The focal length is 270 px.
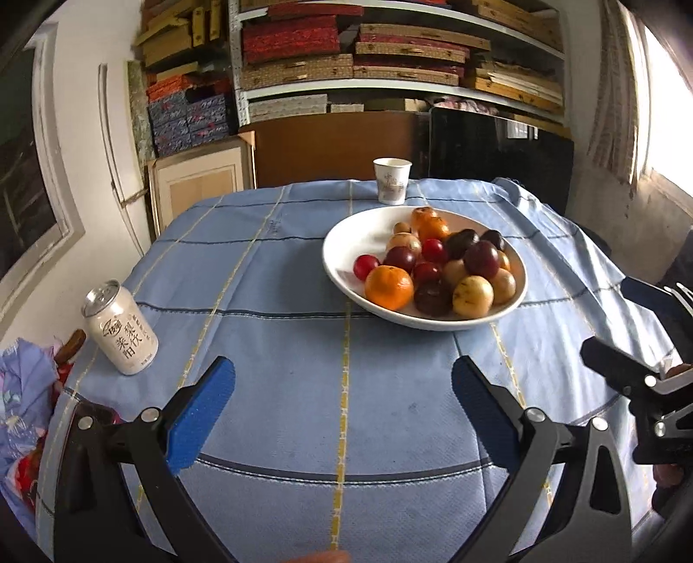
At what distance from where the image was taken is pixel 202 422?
0.075 metres

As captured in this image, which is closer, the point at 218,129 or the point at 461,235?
the point at 461,235

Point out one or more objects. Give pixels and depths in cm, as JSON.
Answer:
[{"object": "paper cup", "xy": [392, 180], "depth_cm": 46.8}, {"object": "counter", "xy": [277, 269], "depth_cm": 34.7}, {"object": "white bowl", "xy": [342, 264], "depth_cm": 32.4}, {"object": "orange", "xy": [389, 287], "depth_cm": 24.3}, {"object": "drink can", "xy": [121, 329], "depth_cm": 18.6}]

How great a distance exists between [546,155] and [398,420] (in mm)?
1602

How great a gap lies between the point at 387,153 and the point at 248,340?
121.4 cm

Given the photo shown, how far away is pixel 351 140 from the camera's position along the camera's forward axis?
115.5 cm

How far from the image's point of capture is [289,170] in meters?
1.221

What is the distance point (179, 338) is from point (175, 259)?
0.602 ft

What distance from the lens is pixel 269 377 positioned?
22.1cm

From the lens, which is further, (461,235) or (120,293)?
(461,235)

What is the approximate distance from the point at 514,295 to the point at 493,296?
2.6cm

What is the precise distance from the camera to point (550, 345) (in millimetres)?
221

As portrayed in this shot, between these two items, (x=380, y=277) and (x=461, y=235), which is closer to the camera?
(x=380, y=277)

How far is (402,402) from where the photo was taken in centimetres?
19.7

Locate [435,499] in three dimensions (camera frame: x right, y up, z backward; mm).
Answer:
(64, -148, -131)

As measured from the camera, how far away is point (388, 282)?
0.244 meters

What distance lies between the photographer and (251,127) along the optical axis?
3.622 ft

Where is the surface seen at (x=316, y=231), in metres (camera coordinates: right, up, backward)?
(-0.042, 0.088, -0.426)
